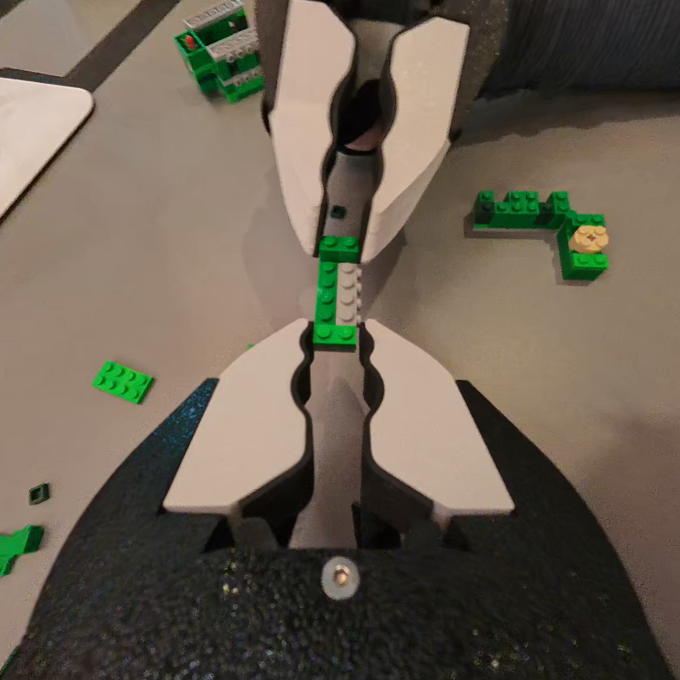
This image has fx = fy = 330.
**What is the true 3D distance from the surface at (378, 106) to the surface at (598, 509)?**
22cm

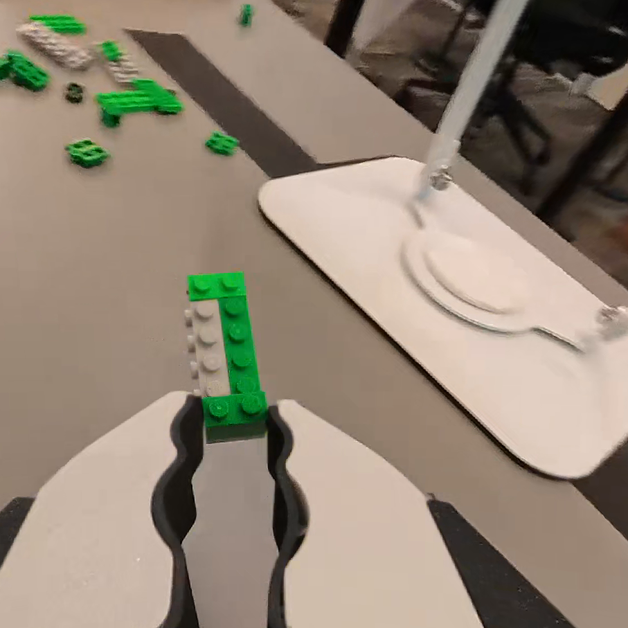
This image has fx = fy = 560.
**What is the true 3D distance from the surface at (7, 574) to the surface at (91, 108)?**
33cm

